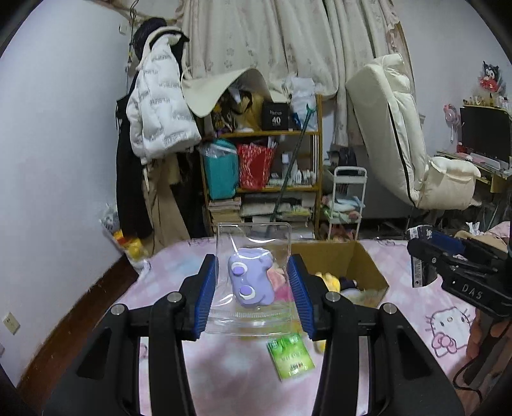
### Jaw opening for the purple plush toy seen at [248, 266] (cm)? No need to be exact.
2

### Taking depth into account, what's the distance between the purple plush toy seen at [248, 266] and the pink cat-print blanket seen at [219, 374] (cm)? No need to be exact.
25

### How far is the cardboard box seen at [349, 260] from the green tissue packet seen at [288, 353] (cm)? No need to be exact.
24

